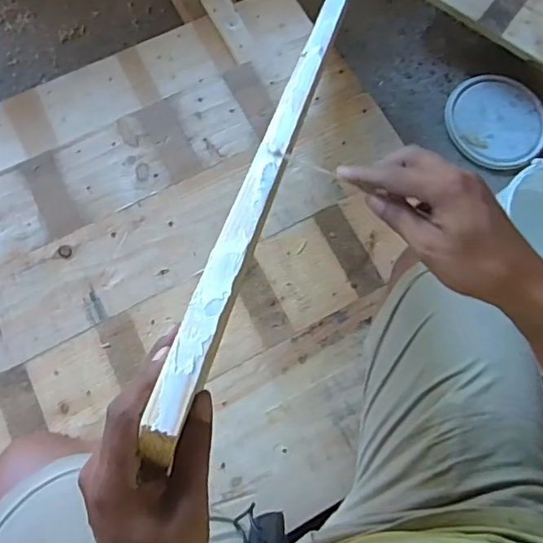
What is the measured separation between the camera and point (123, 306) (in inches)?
29.24

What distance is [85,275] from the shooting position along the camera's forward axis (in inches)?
29.27

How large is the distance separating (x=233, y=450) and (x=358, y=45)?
73.8cm

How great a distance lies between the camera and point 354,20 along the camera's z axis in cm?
99.2

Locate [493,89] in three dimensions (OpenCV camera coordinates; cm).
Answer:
(41.3, -35.0, 99.5)

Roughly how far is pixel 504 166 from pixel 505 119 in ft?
0.289

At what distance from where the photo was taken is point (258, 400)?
0.730 metres

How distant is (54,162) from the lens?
76.8cm

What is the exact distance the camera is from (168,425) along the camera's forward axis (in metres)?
0.300

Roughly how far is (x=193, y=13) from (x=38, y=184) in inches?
16.07

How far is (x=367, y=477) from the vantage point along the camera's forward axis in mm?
606

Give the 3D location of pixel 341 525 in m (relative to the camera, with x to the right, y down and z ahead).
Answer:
(0.064, 0.232, 0.553)

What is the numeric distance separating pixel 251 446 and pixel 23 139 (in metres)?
0.566

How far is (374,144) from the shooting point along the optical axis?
79.8cm

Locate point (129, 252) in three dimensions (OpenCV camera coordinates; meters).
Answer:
(-0.199, -0.033, 0.751)

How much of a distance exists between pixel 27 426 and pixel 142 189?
34.2 centimetres

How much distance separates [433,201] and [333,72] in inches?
21.25

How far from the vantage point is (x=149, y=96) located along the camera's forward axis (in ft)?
2.753
